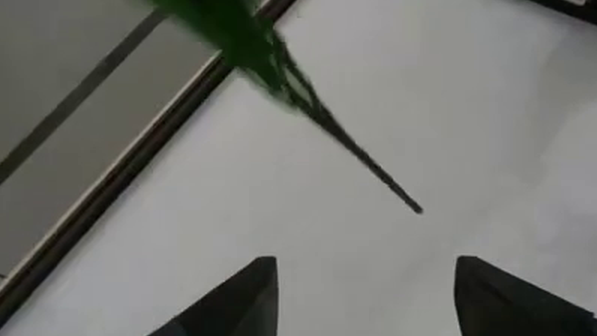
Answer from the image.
[request] Is the spot at pixel (450, 315) more than 600 mm from where the picture was taken?
[reply] No.
[request] What's the depth of the spot at pixel (246, 231) in this frame? Tell me briefly.
[reply] Roughly 534 mm from the viewpoint.
[request] Depth of the spot at pixel (539, 80) from the viewer? Tell me briefly.
[reply] 578 mm or so.
[request] How far into the scene is the spot at pixel (476, 218), counting from the camera? Tell me briefly.
[reply] I'd say 504 mm.
[request] Guess how far the spot at pixel (318, 156) is from the lens. Tell me briefly.
[reply] I'd say 567 mm.
